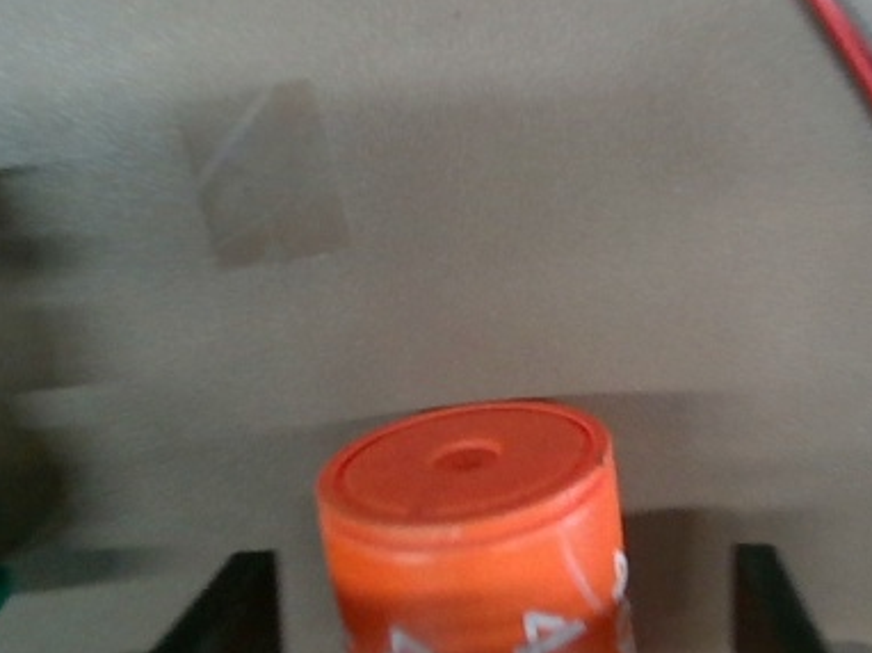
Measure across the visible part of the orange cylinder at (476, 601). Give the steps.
Physical size: about 4.0 cm
Edge pixels: (342, 616), (623, 585)
Size in pixels = sqrt((623 - 342)^2 + (616 - 585)^2) = 283 px
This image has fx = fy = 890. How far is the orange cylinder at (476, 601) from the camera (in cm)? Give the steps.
Depth = focal length * physical size / size in pixels = 890 * 4.0 / 283 = 12.6 cm
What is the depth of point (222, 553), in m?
0.163
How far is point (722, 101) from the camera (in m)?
0.149
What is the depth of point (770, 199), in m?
0.152
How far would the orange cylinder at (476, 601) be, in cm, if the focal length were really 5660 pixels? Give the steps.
Depth = focal length * physical size / size in pixels = 5660 * 4.0 / 283 = 80.0 cm
